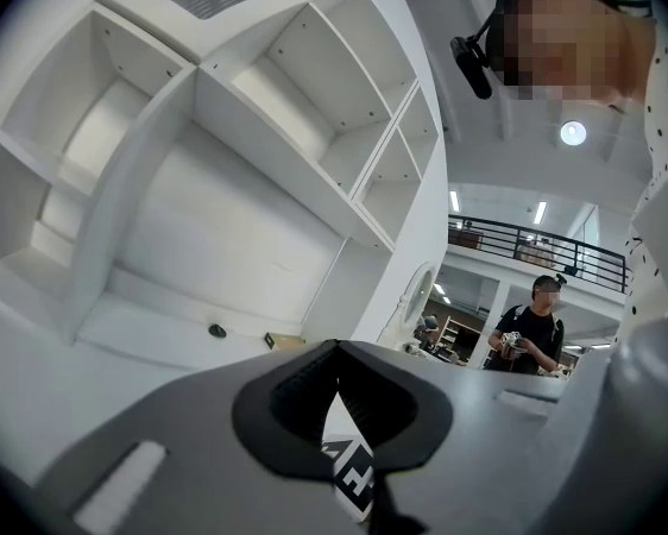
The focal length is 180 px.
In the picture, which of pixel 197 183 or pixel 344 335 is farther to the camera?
pixel 344 335

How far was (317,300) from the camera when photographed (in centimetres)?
75.4

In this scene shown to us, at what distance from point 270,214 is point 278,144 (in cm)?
27.7

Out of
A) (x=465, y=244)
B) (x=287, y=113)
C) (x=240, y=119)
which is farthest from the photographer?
(x=465, y=244)

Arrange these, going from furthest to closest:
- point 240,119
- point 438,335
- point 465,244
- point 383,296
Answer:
1. point 438,335
2. point 465,244
3. point 383,296
4. point 240,119

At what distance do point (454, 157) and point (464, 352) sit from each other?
6.13m

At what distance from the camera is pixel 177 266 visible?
0.40 m

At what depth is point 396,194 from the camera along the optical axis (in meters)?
0.67

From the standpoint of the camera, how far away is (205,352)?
36.6cm

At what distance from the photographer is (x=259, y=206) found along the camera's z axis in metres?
0.51

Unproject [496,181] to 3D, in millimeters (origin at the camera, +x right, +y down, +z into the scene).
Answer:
(4100, -2103, 3262)

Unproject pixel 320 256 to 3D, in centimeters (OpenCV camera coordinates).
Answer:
(-5.6, -4.6, 72.2)

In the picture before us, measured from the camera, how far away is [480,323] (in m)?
5.37

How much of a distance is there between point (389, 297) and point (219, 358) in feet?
3.60

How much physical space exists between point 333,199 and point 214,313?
48.2cm

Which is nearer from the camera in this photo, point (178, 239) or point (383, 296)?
point (178, 239)

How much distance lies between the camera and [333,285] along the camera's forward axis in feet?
2.39

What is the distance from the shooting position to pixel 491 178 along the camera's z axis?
3.33 meters

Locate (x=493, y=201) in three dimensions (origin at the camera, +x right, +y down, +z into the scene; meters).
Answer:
(4.452, -1.761, 3.772)

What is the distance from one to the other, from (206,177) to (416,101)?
32.29 inches

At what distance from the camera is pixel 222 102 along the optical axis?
0.682 feet

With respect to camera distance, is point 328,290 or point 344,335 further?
point 328,290

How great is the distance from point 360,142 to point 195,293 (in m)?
0.66
